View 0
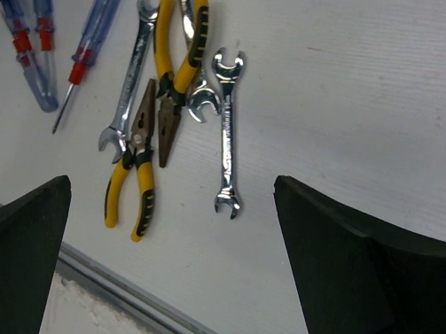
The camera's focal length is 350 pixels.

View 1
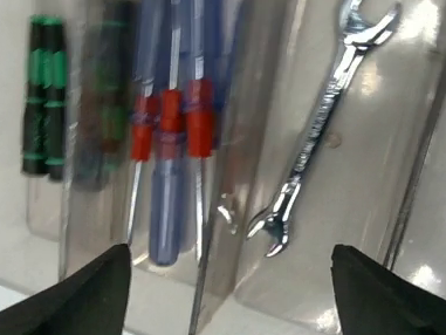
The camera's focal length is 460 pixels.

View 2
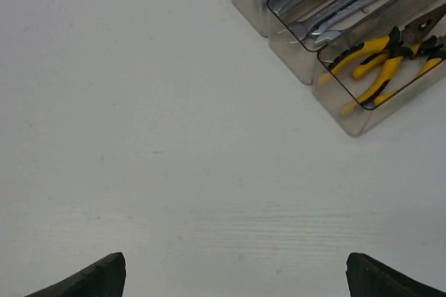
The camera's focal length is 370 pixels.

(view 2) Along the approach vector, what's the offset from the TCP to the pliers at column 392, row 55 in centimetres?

Approx. 29 cm.

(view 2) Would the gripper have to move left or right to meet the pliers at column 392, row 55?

Right.

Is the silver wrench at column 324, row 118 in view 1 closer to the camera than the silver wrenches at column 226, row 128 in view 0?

Yes.

